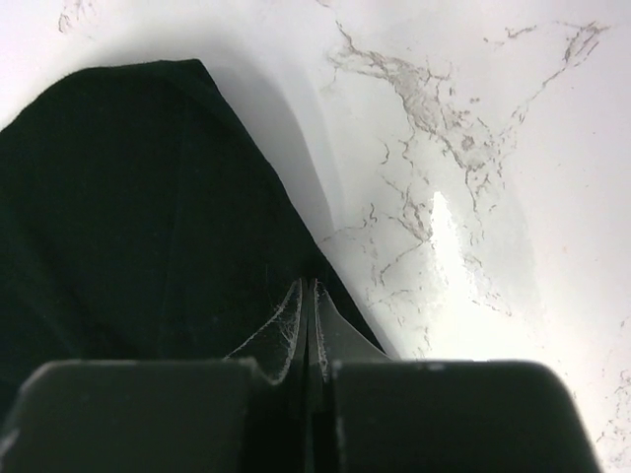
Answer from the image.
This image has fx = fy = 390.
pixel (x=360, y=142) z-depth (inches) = 5
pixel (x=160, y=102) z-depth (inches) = 6
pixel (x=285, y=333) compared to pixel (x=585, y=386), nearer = pixel (x=285, y=333)
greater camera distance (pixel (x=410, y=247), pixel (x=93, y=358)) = pixel (x=93, y=358)
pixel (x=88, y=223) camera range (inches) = 6
